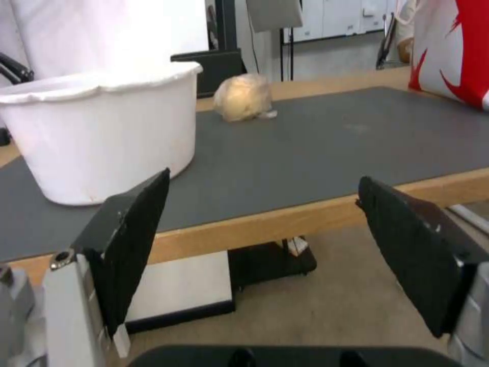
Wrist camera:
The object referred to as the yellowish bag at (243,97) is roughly 11.8 centimeters long.
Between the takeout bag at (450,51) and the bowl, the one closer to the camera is the bowl.
